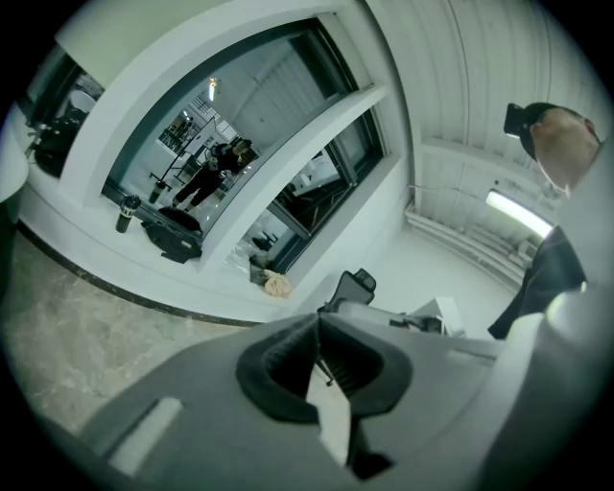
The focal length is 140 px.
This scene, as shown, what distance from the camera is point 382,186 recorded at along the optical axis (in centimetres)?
135.2

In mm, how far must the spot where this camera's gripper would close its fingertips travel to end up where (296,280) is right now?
1246

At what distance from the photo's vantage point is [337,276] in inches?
65.57

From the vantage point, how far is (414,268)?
196.3 cm

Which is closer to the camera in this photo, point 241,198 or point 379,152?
point 241,198

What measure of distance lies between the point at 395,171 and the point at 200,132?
3.309m

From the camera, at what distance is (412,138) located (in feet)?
4.230

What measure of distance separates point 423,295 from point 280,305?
198.4 centimetres

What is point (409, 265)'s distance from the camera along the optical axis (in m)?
2.029

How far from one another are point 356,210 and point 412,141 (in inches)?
47.87

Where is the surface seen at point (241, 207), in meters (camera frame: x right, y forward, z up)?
(-0.392, 0.760, 0.202)

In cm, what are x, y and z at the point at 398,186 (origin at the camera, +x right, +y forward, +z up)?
(110.0, 157.8, 71.0)

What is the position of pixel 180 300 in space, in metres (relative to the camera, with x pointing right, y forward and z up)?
(-0.801, 0.681, -0.356)

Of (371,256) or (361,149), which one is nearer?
(361,149)

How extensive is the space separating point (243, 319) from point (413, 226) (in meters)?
2.782

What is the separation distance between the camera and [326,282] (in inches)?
61.92

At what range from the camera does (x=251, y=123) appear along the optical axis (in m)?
3.276

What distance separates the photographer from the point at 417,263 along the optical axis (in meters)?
1.971

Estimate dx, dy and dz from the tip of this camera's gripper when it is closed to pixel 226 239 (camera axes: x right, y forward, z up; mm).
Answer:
(-464, 613, 75)

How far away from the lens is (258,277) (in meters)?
1.135

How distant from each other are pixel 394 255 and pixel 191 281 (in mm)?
2596

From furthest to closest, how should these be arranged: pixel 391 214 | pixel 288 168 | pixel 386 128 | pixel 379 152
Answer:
pixel 391 214
pixel 379 152
pixel 386 128
pixel 288 168

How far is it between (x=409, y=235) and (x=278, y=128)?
372.6 centimetres

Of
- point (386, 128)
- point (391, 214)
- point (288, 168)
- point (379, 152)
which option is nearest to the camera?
point (288, 168)

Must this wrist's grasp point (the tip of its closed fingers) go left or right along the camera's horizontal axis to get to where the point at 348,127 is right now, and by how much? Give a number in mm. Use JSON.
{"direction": "right", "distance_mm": 395}

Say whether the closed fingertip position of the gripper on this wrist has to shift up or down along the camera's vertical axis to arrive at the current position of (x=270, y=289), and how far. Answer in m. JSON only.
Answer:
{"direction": "down", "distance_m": 0.327}

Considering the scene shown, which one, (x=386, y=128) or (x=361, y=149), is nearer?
(x=386, y=128)
